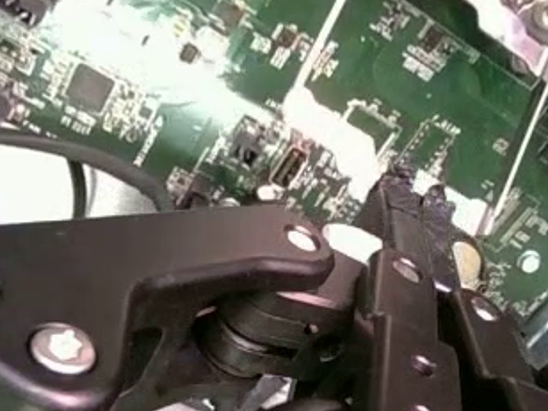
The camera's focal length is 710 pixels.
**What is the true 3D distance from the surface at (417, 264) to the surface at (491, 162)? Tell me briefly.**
The Euclidean distance from the surface at (417, 264) to the surface at (491, 162) measures 101 mm.

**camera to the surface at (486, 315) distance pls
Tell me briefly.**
Relative to the camera, the surface at (486, 315) sits at a depth of 123 mm.

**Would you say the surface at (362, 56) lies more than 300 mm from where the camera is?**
No

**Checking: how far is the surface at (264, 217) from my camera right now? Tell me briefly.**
The z-distance from the camera to the surface at (264, 217) is 115 mm.

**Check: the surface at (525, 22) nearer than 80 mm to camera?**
No

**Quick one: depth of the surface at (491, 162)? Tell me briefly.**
The camera sees the surface at (491, 162) at a depth of 215 mm.

